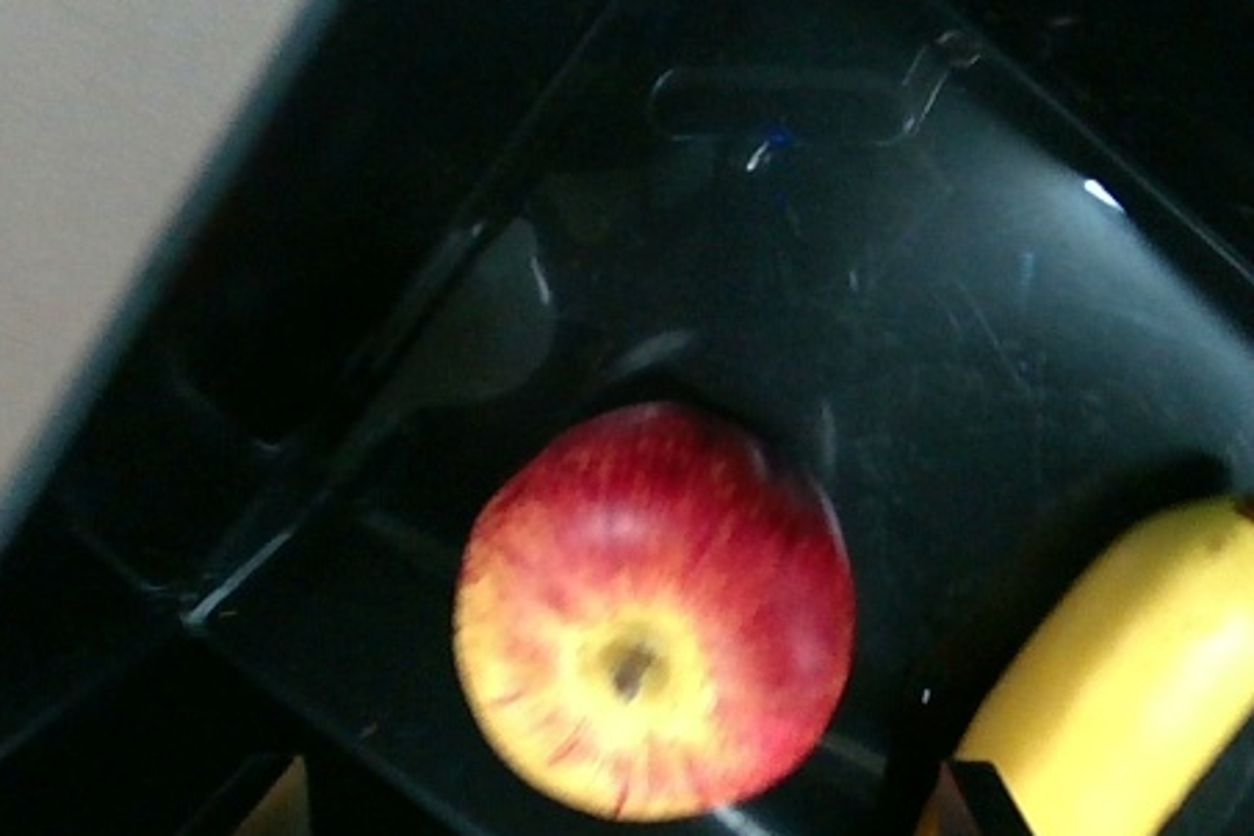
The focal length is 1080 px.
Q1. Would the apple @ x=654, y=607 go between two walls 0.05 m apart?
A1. No.

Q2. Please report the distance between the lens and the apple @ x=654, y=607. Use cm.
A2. Approx. 17.5 cm.

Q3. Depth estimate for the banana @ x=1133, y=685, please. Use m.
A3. Approx. 0.203 m.

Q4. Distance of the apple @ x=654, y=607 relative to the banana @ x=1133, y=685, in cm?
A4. Approx. 9.6 cm.

